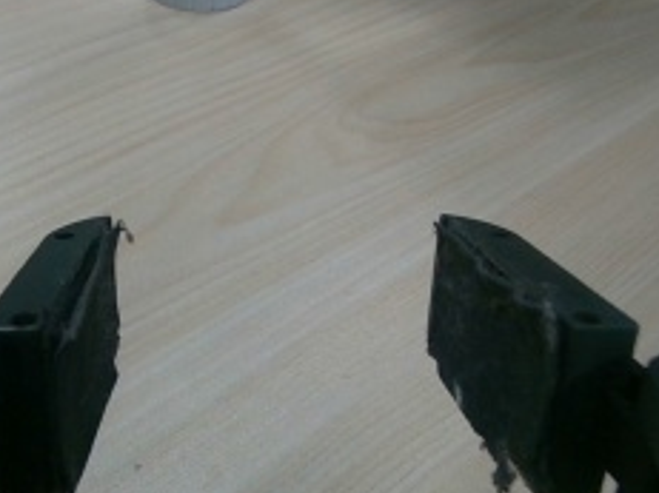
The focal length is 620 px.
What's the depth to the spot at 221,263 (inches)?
8.3
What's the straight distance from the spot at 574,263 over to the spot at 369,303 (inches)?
3.2
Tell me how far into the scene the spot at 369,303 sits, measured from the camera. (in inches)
8.3
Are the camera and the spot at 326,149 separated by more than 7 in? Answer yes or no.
yes
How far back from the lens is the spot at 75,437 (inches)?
2.9
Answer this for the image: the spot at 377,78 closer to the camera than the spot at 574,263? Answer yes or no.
no
